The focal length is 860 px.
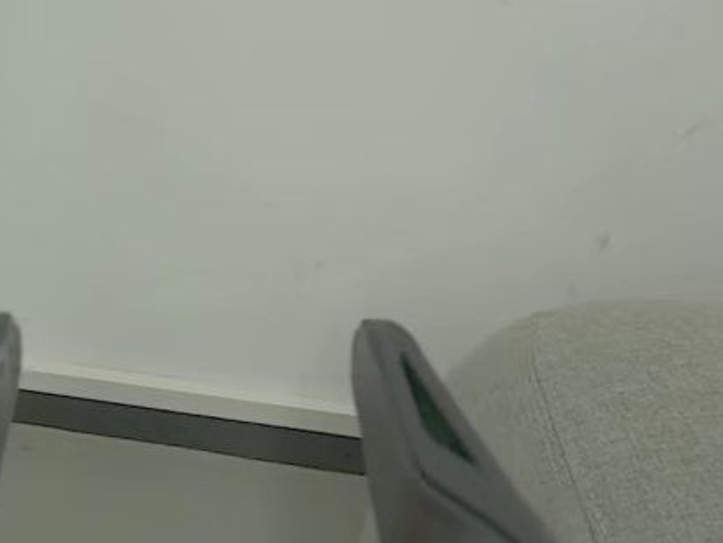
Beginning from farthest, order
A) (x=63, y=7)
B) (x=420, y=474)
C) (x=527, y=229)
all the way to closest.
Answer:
(x=527, y=229)
(x=63, y=7)
(x=420, y=474)

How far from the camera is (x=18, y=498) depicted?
639mm

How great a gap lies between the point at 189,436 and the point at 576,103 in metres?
0.403

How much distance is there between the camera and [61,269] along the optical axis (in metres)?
0.633

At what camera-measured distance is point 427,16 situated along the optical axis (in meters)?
0.555

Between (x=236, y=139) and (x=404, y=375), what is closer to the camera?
(x=404, y=375)

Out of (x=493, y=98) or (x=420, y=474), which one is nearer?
(x=420, y=474)

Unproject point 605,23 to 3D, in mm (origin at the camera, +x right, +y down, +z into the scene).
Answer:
(148, -154, 564)

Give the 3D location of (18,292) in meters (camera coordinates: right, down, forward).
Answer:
(-0.275, 0.016, 0.641)

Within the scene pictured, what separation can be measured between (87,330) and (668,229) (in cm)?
44.1

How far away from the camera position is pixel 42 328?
0.658 meters

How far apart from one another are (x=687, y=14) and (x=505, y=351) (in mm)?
286

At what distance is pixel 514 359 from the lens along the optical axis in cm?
38.5

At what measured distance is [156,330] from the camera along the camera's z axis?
666mm

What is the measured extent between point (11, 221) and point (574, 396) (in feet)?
1.457

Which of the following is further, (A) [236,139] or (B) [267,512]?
(B) [267,512]

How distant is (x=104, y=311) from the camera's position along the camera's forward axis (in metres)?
0.654

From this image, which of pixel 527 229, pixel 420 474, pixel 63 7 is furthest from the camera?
pixel 527 229

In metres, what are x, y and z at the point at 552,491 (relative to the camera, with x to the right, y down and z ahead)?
(0.065, 0.077, 0.310)

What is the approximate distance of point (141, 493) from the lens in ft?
2.213

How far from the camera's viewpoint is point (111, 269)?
636mm

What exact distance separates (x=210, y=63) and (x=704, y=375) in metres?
0.361

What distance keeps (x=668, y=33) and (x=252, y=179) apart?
28.0 centimetres
